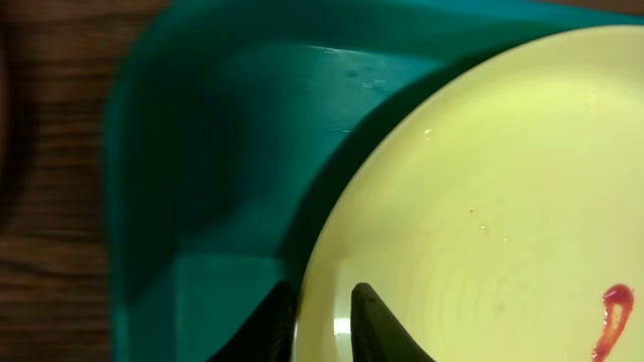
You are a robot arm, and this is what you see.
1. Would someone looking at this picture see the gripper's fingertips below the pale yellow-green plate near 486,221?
Yes.
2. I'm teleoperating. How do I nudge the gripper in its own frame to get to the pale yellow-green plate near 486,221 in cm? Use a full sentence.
The end effector reaches the pale yellow-green plate near 486,221 with its fingertips after moving 5.7 centimetres right, 1.1 centimetres up and 2.4 centimetres forward.
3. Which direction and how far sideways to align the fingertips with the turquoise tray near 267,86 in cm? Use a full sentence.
The arm's lateral step to align the jaws with the turquoise tray near 267,86 is 1.7 centimetres left.
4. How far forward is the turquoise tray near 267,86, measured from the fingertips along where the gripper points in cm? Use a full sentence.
To be level with the turquoise tray near 267,86, the gripper must still advance 3.4 centimetres.
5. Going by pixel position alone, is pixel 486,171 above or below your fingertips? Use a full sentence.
Pixel 486,171 appears above the fingertips in the photo.
